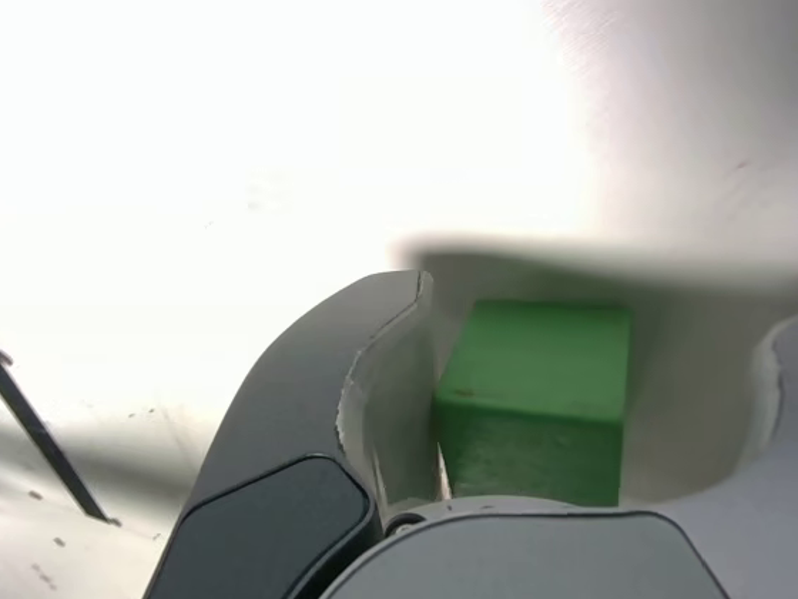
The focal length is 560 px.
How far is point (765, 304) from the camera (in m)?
0.126
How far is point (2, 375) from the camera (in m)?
0.269
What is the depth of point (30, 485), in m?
0.349
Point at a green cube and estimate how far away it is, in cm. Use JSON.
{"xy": [530, 398], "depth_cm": 11.3}
